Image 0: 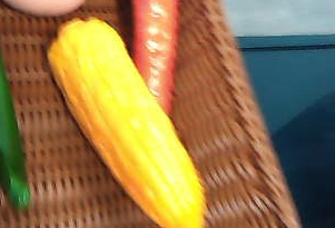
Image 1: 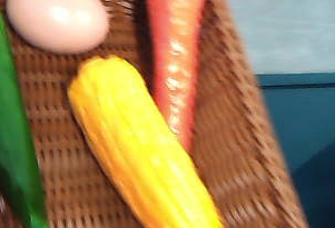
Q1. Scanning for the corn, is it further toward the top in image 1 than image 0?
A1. no

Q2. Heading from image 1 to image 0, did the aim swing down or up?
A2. down

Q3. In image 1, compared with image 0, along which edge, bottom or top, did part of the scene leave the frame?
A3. bottom

